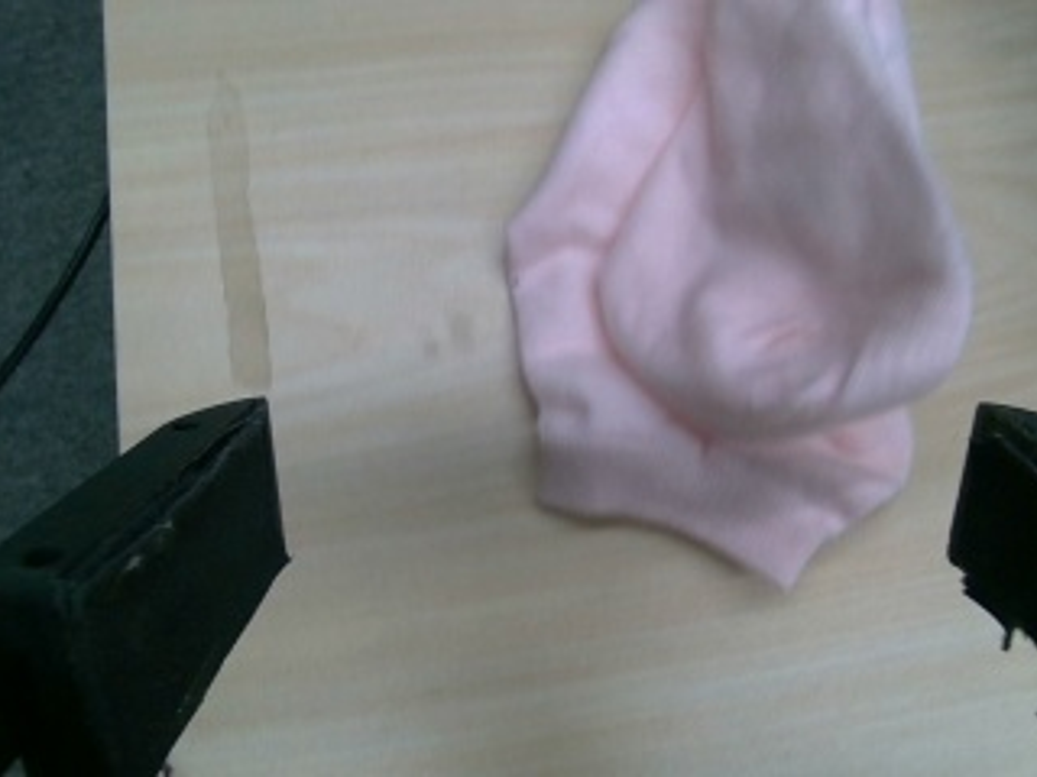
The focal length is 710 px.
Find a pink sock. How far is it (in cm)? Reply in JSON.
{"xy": [740, 276], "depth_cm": 18.7}
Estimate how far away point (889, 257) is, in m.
0.191
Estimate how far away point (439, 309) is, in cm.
18.0
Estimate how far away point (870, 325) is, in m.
0.186
